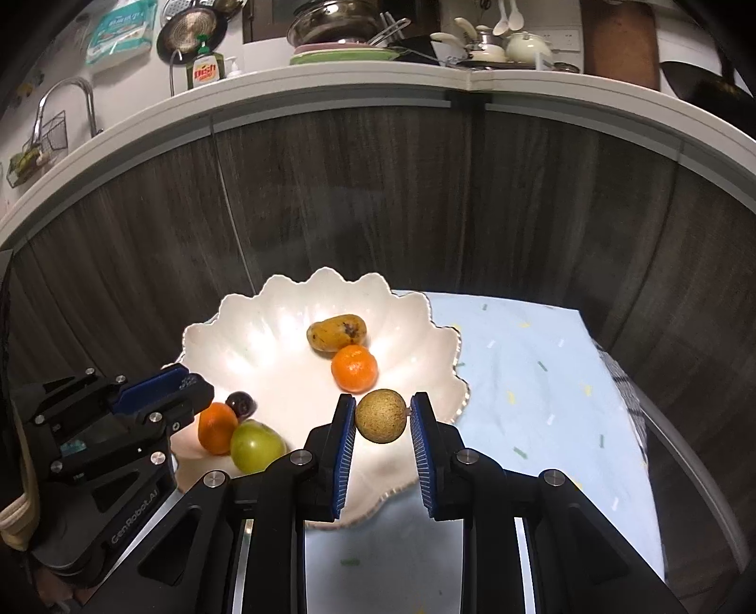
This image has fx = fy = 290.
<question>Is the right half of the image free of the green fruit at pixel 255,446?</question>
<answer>yes</answer>
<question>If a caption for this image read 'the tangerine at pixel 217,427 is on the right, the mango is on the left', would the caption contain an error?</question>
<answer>yes</answer>
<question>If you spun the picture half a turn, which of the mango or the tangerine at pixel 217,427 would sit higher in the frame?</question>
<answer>the tangerine</answer>
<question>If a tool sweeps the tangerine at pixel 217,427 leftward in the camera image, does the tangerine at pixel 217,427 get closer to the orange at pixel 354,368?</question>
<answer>no</answer>
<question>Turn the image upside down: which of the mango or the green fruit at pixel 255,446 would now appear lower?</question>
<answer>the mango</answer>
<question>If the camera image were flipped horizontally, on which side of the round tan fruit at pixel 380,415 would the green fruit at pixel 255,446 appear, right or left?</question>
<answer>right</answer>
